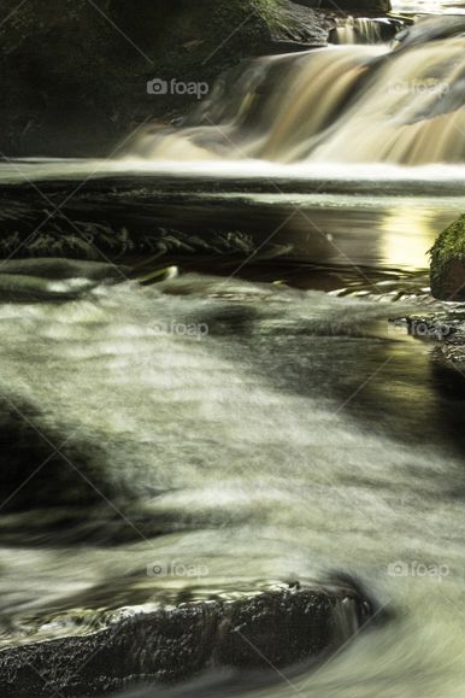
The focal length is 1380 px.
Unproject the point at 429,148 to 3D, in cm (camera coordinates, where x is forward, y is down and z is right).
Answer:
(1271, -181, 180)

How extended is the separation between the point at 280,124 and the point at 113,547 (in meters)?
10.3

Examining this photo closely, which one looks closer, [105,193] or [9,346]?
[9,346]

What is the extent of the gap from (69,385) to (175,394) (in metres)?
0.46

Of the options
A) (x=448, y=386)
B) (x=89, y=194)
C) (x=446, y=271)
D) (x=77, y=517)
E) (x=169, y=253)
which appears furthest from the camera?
(x=89, y=194)

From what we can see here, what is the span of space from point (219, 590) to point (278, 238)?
614 centimetres

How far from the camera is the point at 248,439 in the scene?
17.4 ft

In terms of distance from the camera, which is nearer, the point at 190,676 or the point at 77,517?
the point at 190,676

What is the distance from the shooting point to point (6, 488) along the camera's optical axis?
4616 mm

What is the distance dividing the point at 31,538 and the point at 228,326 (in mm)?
3085

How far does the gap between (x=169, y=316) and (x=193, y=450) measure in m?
2.27

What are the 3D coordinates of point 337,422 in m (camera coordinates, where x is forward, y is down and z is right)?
(5.50, 0.29, 0.42)

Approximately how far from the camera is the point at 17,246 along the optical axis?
29.1 feet

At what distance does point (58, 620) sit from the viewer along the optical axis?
10.8 ft

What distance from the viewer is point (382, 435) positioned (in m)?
5.31

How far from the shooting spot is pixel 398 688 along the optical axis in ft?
10.8

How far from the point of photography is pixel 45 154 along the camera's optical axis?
47.0 ft

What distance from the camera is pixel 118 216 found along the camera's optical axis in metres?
10.2

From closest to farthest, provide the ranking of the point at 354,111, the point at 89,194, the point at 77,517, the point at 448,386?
1. the point at 77,517
2. the point at 448,386
3. the point at 89,194
4. the point at 354,111

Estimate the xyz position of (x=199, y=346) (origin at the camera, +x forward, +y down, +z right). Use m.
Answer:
(6.67, -0.01, -0.16)

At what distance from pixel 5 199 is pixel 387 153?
12.6ft

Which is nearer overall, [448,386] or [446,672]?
[446,672]

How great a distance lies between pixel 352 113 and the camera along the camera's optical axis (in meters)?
13.6
